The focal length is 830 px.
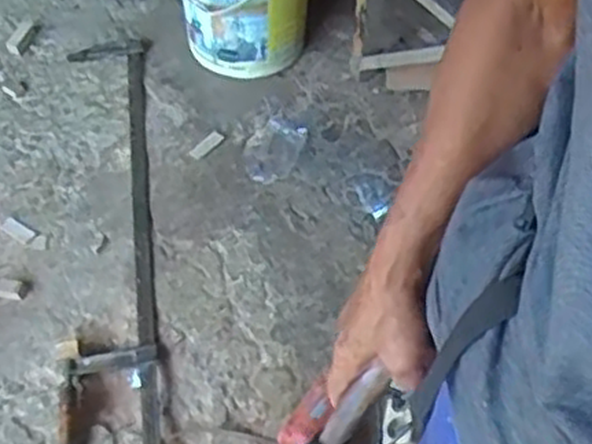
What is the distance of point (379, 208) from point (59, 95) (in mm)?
747

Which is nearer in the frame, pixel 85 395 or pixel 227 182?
pixel 85 395

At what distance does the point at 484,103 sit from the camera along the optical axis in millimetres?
513

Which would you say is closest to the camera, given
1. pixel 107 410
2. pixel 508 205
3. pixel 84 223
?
pixel 508 205

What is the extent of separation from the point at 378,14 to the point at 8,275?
2.902 feet

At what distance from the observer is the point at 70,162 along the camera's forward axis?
169.3cm

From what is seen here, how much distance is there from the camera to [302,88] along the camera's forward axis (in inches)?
71.26

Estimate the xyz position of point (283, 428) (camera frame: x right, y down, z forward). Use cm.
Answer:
(-1.9, 31.7, 129.0)

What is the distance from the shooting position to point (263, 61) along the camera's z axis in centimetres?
179.4

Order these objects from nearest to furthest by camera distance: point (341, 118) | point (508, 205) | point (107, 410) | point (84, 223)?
1. point (508, 205)
2. point (107, 410)
3. point (84, 223)
4. point (341, 118)

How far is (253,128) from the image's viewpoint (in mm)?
1734

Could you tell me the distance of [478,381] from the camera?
0.427 metres

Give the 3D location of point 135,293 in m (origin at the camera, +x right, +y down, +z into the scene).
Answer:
(-0.284, 0.126, 1.483)

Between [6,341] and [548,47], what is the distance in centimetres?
120.5

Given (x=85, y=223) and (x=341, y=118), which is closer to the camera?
(x=85, y=223)

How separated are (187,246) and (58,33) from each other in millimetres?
688

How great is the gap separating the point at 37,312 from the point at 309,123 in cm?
66.0

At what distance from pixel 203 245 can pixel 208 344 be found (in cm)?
20.9

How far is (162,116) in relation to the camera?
5.783ft

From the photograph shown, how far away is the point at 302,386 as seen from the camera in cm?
138.6

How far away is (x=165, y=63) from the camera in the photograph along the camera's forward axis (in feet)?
6.081

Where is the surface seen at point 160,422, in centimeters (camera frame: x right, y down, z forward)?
(-21.8, 32.2, 135.2)
